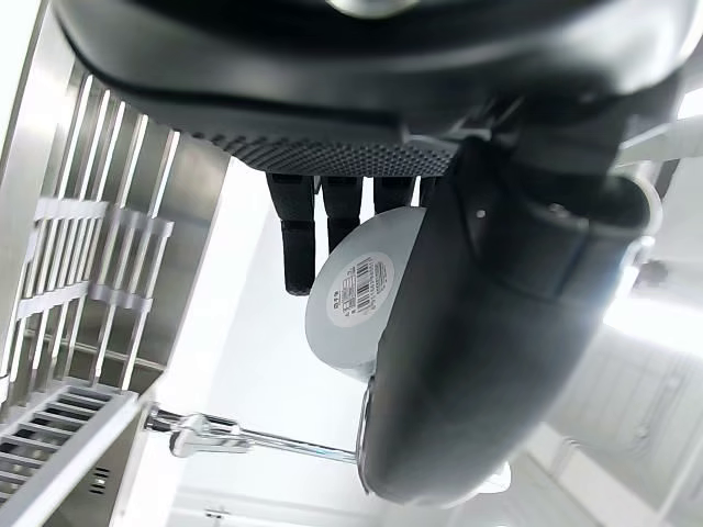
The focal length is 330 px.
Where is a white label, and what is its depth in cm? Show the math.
Position in the image: (363, 286)
Edges: (333, 321), (388, 258)
Size in the image = sqrt((388 - 333)**2 + (321 - 258)**2) = 84 px
Physical size ~ 2.9 cm
Distance from the camera = focal length * physical size / size in the image = 330 * 2.9 / 84 = 11.4 cm
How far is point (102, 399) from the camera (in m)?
0.362
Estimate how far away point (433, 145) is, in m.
0.063
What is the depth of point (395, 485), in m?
0.065
